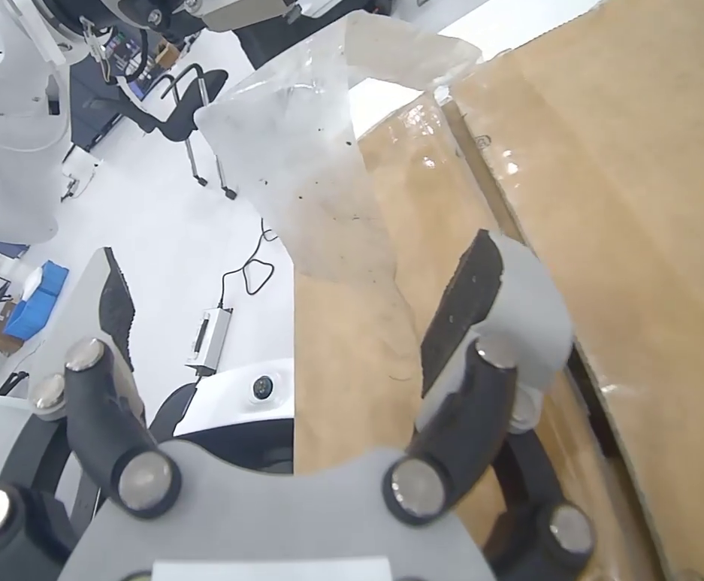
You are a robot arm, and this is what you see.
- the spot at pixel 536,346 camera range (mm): 86
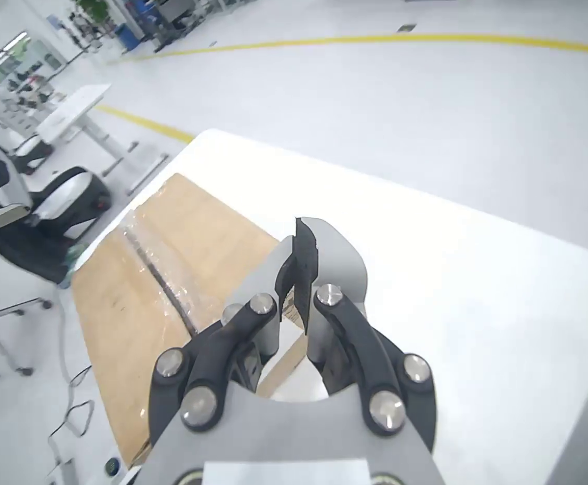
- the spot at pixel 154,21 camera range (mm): 4197
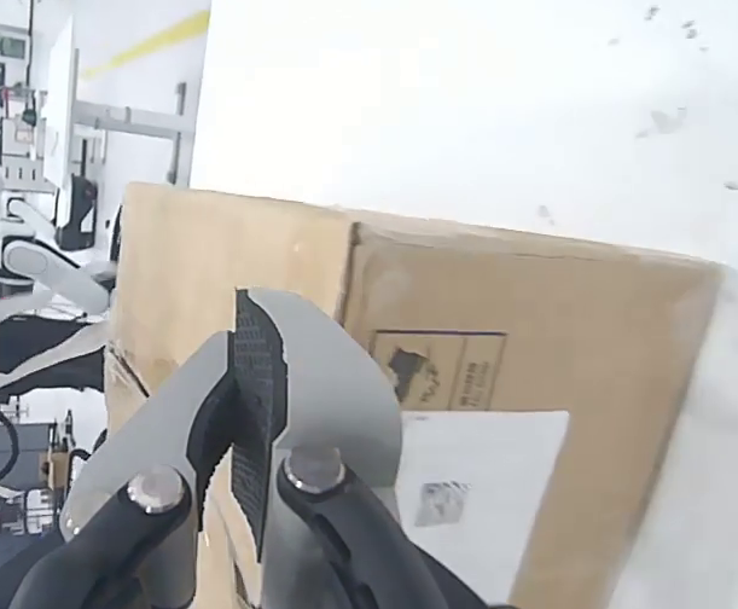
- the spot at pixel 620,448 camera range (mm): 229
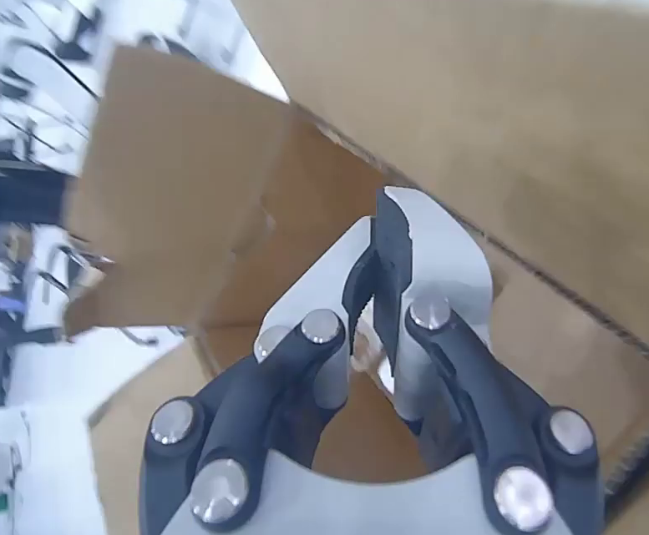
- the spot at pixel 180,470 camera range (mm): 71
